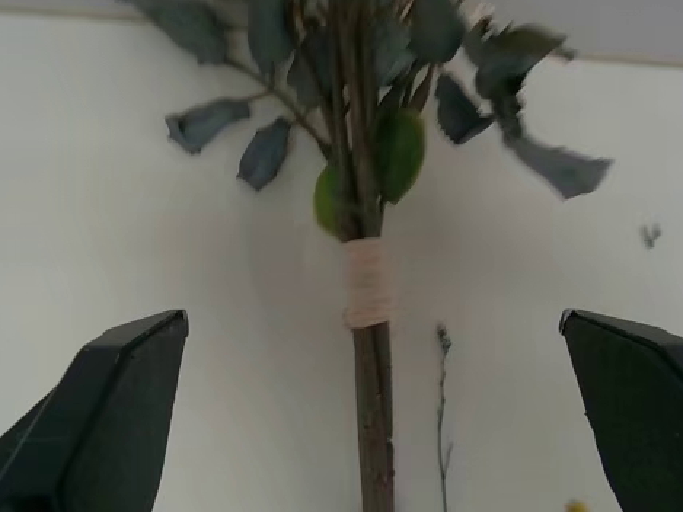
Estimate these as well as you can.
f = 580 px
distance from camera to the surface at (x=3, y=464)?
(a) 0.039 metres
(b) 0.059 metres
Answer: (b)
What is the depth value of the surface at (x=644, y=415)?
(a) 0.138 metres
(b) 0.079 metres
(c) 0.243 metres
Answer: (b)
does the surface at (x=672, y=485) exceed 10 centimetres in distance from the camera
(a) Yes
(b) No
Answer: (b)
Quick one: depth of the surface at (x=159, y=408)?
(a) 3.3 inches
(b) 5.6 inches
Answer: (a)
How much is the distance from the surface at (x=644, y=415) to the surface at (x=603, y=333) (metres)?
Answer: 0.016 metres.
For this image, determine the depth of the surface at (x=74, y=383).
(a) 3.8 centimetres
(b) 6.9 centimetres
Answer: (b)
